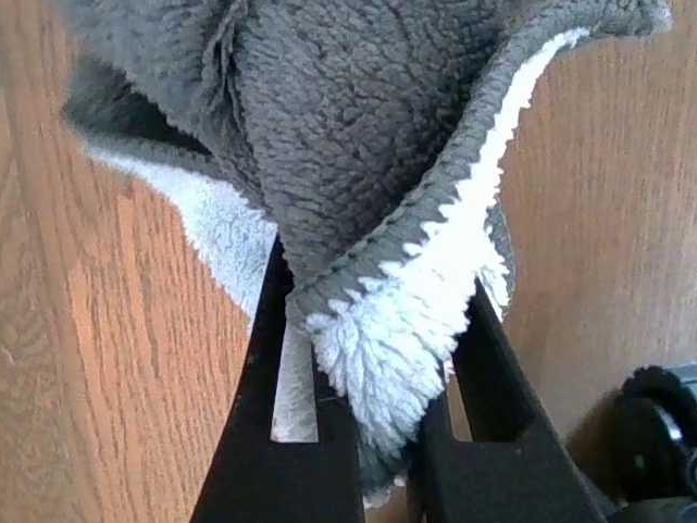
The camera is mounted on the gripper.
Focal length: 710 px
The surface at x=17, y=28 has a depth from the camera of 16 in.
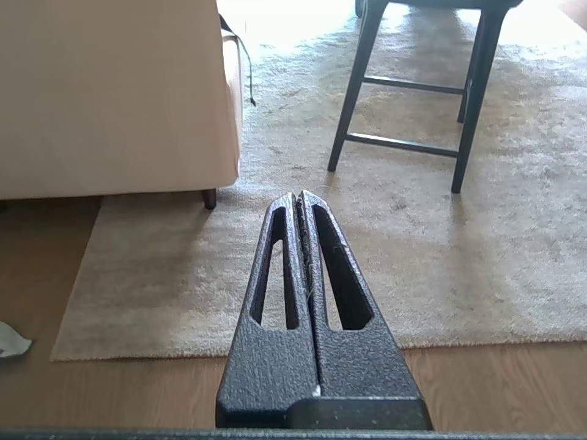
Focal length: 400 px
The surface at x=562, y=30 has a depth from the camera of 73 in.
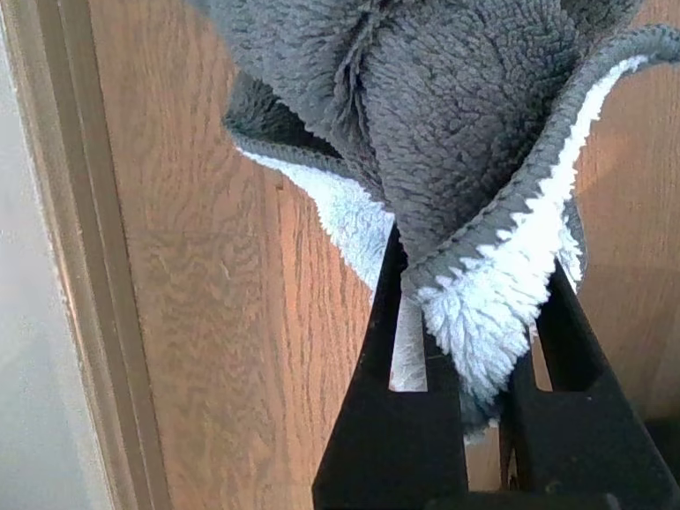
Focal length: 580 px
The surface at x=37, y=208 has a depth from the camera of 17 in.
